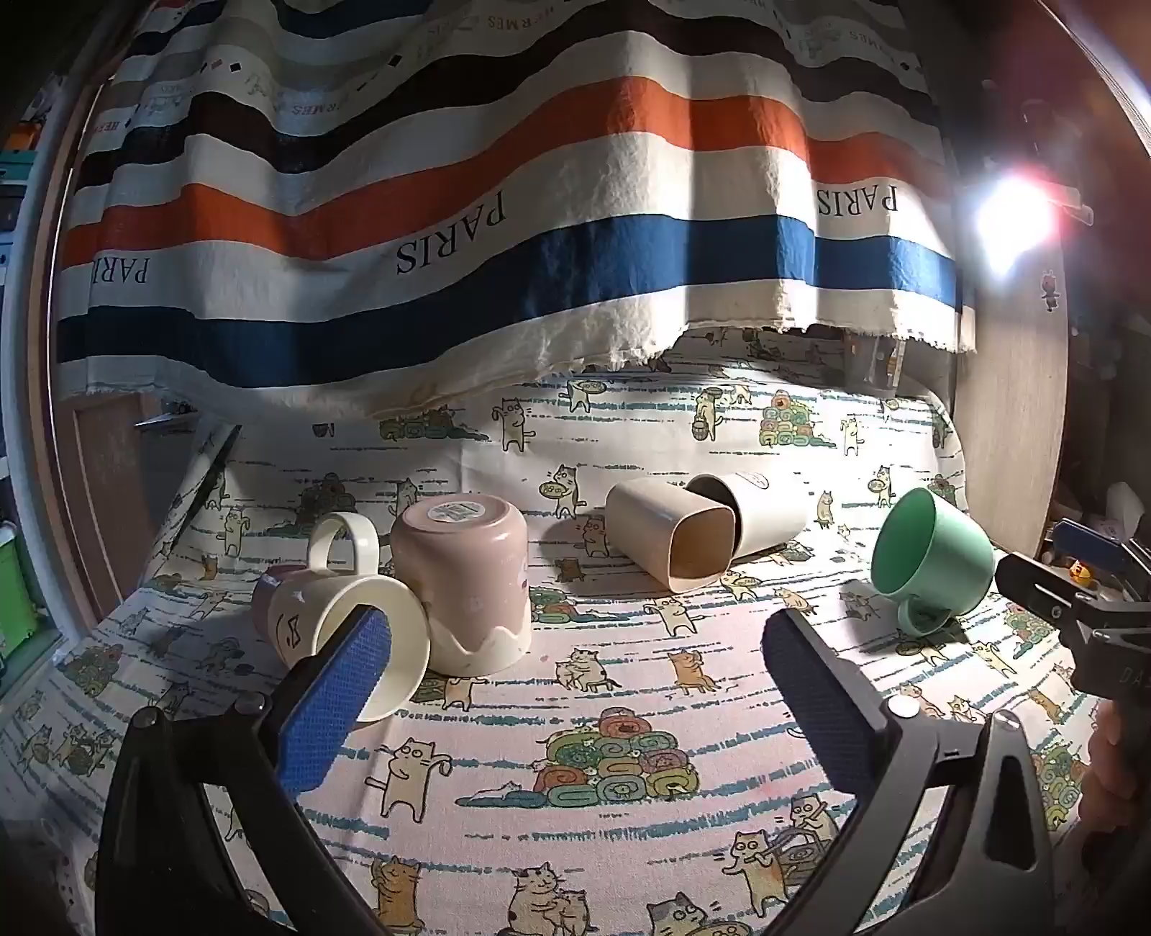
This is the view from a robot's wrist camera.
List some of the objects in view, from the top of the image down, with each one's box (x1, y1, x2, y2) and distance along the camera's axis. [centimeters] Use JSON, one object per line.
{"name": "white cup", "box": [686, 472, 811, 559], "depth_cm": 36.4}
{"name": "beige cup", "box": [605, 477, 736, 593], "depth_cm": 38.4}
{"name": "green mug", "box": [870, 487, 995, 637], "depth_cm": 23.3}
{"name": "beige cup", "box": [391, 493, 532, 678], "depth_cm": 22.4}
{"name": "white cup", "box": [267, 512, 430, 721], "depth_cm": 18.2}

